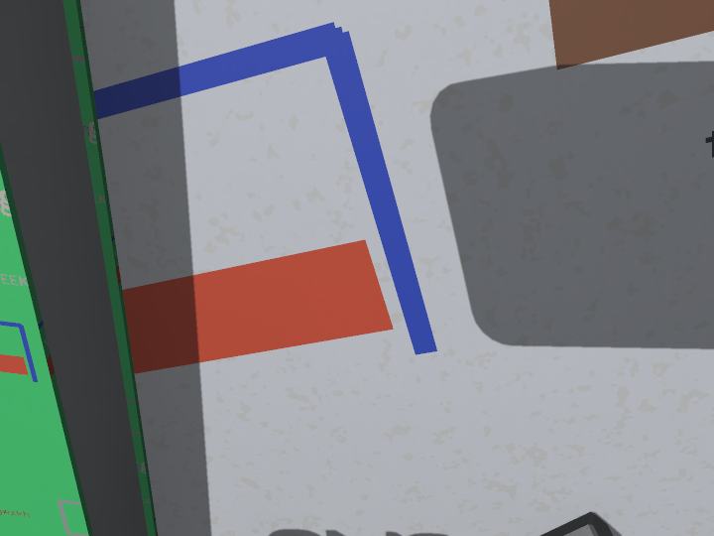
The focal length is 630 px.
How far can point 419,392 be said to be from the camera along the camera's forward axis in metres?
0.097

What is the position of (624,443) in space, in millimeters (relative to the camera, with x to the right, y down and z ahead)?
(42, 28, 100)

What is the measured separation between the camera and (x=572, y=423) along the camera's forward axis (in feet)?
0.322

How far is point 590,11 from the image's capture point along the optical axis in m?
0.067

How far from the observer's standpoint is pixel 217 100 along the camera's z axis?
0.247 feet

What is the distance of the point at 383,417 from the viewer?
0.331 feet

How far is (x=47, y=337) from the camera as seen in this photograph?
0.075 metres

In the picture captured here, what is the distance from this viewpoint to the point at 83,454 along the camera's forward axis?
89 mm

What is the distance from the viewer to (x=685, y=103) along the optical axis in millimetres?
71

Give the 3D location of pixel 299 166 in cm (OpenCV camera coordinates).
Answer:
(-0.7, -1.3, 7.9)

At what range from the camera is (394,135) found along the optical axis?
0.248ft

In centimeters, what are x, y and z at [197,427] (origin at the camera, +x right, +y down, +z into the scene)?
(-2.7, 2.7, 10.6)
